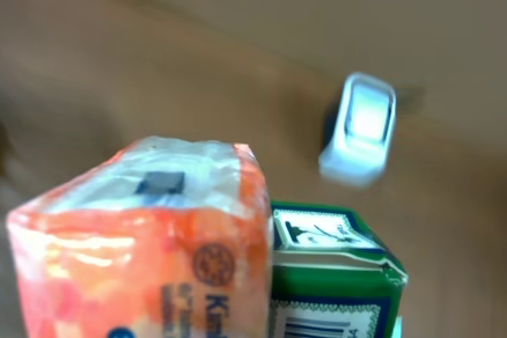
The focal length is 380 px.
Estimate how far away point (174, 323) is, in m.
0.06
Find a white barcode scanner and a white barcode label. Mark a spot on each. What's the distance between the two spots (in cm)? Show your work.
White barcode scanner: at (360, 120), depth ~ 54.0 cm
White barcode label: at (322, 335), depth ~ 6.5 cm
Difference across the image ~ 20.9 cm
Depth difference = 54.0 - 6.5 = 47.5 cm
Straight-line distance = sqrt(difference across the image**2 + depth difference**2) = sqrt(20.9**2 + 47.5**2) = 51.9 cm
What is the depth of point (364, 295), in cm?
6.4
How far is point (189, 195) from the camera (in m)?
0.06
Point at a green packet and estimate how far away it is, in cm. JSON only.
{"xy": [339, 278], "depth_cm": 6.3}
